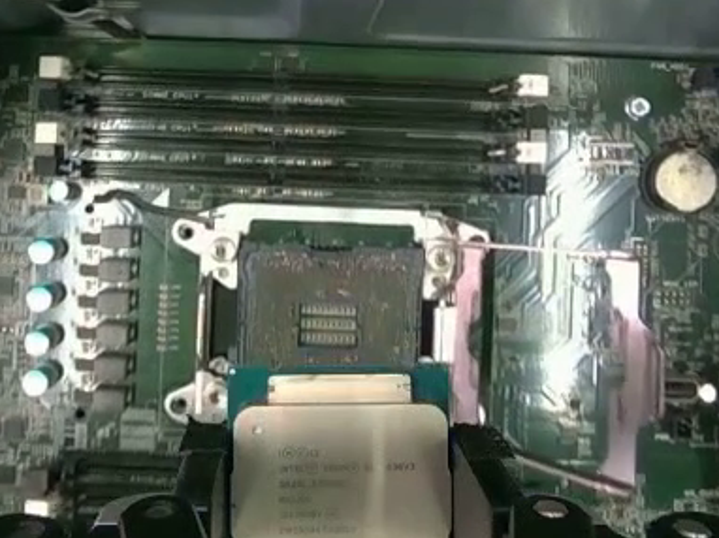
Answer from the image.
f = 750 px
### Please state how far the cpu near [341, 493] has to travel left/right, up/down and forward/back, in directions relative to the camera, to get to the round coin battery near [680, 177].
11.5 cm right, 6.2 cm up, 9.2 cm forward

### With the round coin battery as reference, answer right or left: where is the square metal-framed socket in the image?
Left

### Quick check: is the round coin battery too wide for fingers that open to 4.8 cm? Return a boolean.
False

### Image-space vertical direction needed to move the round coin battery onto the square metal-framed socket: up or down?
Down

### If the square metal-framed socket is the reference, is the cpu farther from the camera or closer?
Closer

